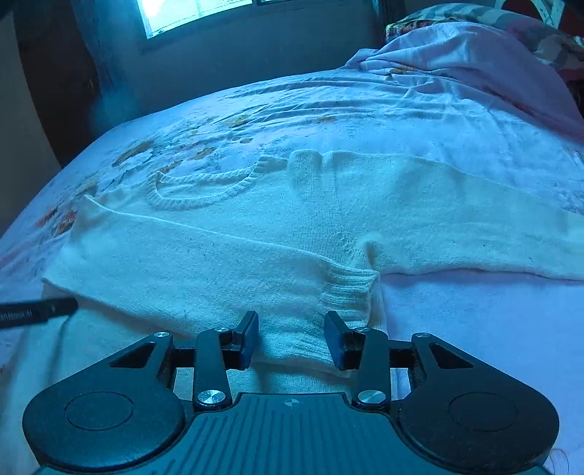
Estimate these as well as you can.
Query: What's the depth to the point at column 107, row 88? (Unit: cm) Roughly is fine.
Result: ~132 centimetres
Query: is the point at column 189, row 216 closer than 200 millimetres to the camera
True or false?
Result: false
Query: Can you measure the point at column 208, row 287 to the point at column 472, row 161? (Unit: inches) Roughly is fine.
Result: ~12 inches
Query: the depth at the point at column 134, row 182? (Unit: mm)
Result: ~377 millimetres
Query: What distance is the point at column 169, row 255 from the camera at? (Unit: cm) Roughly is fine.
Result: ~22 centimetres
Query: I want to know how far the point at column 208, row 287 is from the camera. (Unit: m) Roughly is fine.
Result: ~0.19 metres
